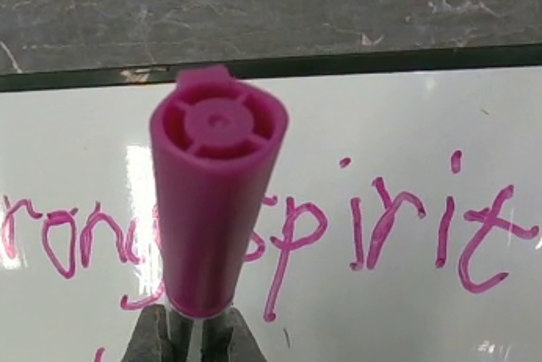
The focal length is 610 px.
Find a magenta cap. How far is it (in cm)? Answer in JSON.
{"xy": [216, 127], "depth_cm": 5.8}
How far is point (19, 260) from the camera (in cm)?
21.3
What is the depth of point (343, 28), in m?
0.35
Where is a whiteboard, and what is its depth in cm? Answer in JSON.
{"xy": [461, 253], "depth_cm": 17.2}
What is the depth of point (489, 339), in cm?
17.5
